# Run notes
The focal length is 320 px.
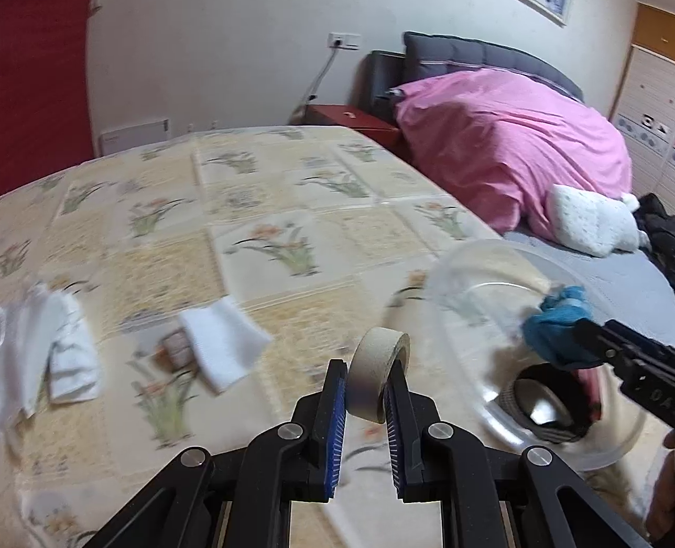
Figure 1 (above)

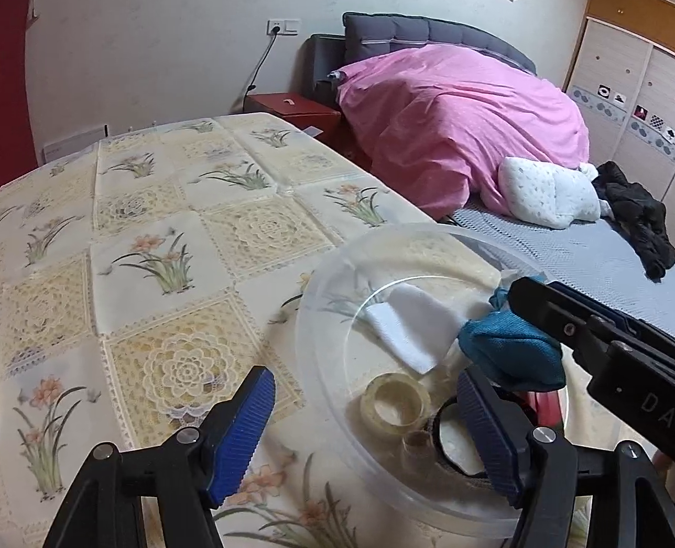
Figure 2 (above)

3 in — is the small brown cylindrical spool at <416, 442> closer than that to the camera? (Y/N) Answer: N
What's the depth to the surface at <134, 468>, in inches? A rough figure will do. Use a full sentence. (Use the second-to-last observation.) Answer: The surface at <134, 468> sits 5 in from the camera.
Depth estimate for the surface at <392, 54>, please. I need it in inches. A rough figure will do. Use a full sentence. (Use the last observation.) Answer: The depth of the surface at <392, 54> is 53 in.
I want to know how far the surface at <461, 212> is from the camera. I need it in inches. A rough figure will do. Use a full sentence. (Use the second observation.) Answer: The range from the camera to the surface at <461, 212> is 39 in.
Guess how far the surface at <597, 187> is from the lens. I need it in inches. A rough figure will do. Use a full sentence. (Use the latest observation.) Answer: The distance from the camera to the surface at <597, 187> is 53 in.
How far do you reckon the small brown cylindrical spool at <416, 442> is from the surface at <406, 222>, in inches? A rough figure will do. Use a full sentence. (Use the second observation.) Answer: Measured in 3D, the distance from the small brown cylindrical spool at <416, 442> to the surface at <406, 222> is 8 in.
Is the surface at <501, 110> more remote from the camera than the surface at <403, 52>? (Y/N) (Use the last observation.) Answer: N
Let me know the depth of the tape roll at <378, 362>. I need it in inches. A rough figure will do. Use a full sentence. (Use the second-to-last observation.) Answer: The distance from the camera to the tape roll at <378, 362> is 4 in.
